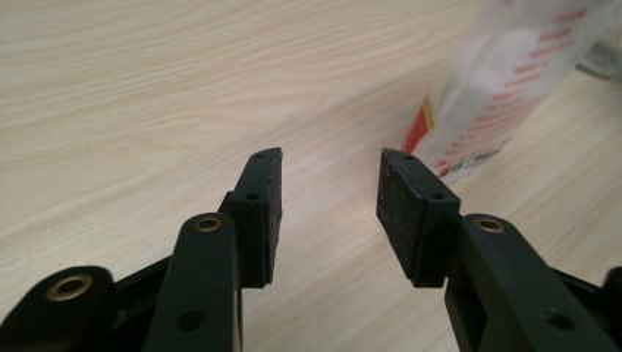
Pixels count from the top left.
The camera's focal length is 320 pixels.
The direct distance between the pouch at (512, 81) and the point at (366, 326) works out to 0.118 meters.
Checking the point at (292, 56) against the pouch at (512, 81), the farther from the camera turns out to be the point at (292, 56).
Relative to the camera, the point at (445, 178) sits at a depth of 0.178 meters.
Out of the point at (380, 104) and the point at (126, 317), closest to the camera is the point at (126, 317).
